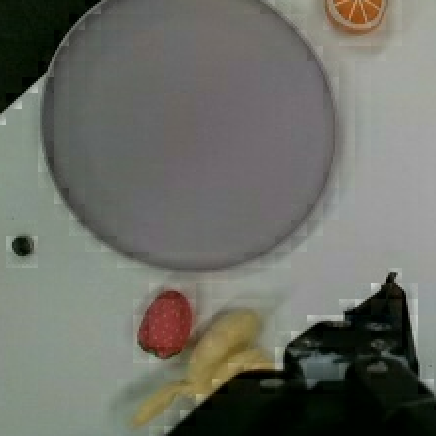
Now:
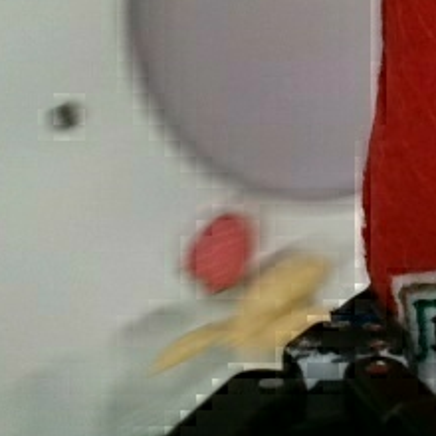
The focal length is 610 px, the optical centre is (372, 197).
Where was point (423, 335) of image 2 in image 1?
moved
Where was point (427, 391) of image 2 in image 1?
on the gripper
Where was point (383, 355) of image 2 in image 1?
on the gripper
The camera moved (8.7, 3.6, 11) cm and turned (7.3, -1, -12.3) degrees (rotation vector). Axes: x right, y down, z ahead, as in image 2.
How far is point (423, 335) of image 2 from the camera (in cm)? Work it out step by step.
Match in image 1: it moved, so can't triangulate
Estimated depth ≈ 12.3 cm
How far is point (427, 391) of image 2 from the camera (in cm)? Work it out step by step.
Match in image 1: it moves with the camera, so can't triangulate
Estimated depth ≈ 10.1 cm
